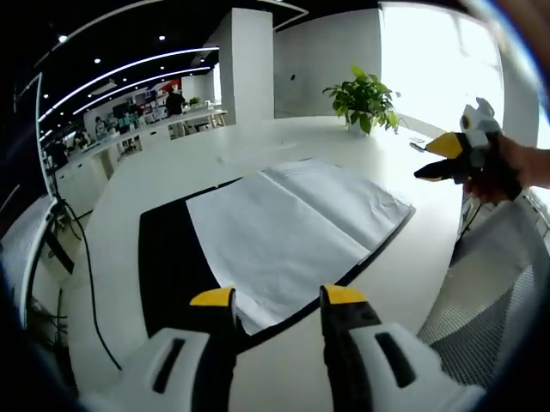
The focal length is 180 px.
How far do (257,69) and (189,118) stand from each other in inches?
52.49

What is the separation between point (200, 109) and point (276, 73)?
1931mm

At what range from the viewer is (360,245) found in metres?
0.227

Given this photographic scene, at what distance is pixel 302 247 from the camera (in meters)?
0.235

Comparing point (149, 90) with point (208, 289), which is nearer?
point (208, 289)

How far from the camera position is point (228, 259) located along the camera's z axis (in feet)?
0.738

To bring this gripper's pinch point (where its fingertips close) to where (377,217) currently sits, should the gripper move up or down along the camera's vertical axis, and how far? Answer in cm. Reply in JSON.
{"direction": "up", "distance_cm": 3.9}

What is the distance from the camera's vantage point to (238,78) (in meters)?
2.199

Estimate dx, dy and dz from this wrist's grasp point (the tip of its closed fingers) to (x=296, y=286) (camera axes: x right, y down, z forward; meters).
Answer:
(0.019, 0.033, 0.075)

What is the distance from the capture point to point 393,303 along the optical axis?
16.0cm

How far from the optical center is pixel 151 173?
483 millimetres

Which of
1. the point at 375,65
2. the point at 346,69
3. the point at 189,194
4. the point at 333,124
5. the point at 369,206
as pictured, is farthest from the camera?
the point at 346,69

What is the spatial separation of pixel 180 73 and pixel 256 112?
4.747 m

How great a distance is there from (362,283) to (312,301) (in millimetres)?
67

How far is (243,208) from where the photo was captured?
12.34 inches

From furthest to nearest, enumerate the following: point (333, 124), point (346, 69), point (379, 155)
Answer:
point (346, 69) → point (333, 124) → point (379, 155)

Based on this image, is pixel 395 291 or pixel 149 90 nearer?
pixel 395 291

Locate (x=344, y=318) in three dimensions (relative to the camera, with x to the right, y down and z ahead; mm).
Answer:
(32, 54, 71)

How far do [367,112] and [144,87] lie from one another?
270.80 inches

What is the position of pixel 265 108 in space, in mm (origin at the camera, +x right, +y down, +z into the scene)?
(-190, -1645, 2743)

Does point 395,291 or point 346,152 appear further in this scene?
point 346,152

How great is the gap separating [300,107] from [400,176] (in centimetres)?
317.0

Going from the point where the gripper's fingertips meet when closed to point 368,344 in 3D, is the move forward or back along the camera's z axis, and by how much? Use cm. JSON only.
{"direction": "back", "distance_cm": 6.8}

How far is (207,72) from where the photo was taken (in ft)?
16.316

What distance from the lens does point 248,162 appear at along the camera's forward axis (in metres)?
0.490

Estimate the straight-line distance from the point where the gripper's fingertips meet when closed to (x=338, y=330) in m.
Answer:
0.058

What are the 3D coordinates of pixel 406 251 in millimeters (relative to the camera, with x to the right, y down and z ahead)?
(199, 71, 220)
